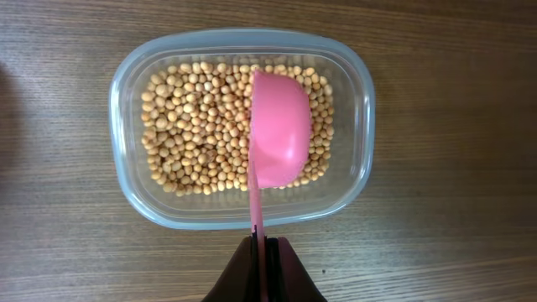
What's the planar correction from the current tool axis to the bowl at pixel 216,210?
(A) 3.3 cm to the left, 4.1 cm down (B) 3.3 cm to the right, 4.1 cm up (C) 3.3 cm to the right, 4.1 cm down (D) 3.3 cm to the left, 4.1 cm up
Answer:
A
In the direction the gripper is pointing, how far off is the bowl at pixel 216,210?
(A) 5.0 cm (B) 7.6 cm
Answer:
B
